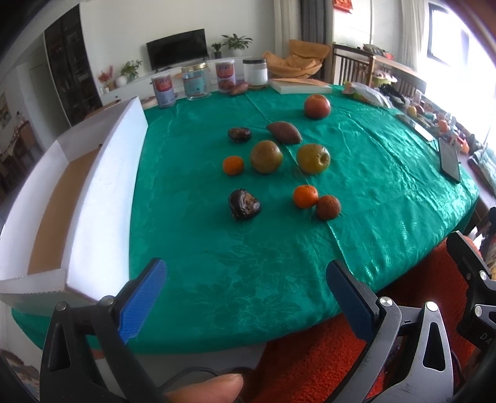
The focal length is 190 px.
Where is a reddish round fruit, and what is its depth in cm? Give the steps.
Pixel: (328, 207)
Edge pixels: (328, 194), (328, 220)
Size in pixels = 220 - 194 = 26 px
Real size: about 3.1 cm
Distance from the camera = focal length * real size / size in pixels = 190 * 3.1 / 26 = 22.7 cm
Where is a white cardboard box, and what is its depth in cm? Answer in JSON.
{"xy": [102, 198], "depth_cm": 17.7}
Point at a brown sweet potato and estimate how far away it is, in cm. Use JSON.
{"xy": [284, 132], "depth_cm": 32.2}
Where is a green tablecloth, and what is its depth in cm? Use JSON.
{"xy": [192, 174], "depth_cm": 30.4}
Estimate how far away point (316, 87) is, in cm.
54.6
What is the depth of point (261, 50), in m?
2.198
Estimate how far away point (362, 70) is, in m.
1.449
